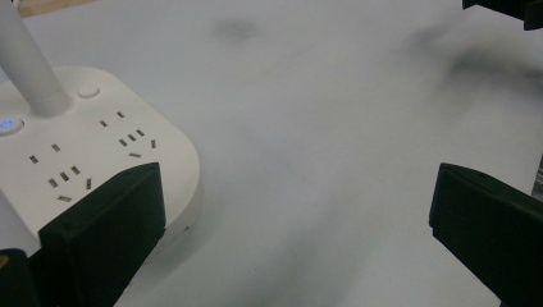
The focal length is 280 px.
(1) Distance of point (x=202, y=125) from the lens? In cm, please. No need to be exact.
Solution: About 24 cm.
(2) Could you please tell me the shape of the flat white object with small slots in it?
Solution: It is roughly square with rounded corners.
(3) Point (x=526, y=173): more than 44 cm from the lens or not?
Solution: No.
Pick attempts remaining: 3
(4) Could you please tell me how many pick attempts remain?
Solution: There are 3 pick attempts remaining.
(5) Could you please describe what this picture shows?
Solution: A white base with socket-like slots, a blue-lit button and an upright pole sits on a pale surface, with dark gripper fingers at the edges of the view.
(6) If I'm looking through this camera, how far away is the lamp stem at pixel (x=32, y=70)? In cm, please. No need to be exact.
Solution: About 16 cm.
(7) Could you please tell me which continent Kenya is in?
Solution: Kenya is in Africa.
(8) what is distance of point (x=26, y=178) to the camera
In cm, please. No need to be exact.
Solution: About 16 cm.
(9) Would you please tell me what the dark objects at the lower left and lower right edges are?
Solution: The gripper's fingers
